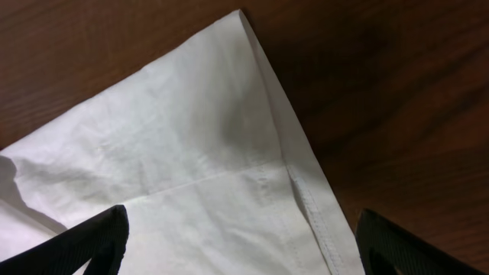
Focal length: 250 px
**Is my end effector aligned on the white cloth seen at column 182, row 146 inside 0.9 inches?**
nope

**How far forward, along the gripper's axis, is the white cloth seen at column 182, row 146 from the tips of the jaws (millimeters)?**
I'd say 91 millimeters.

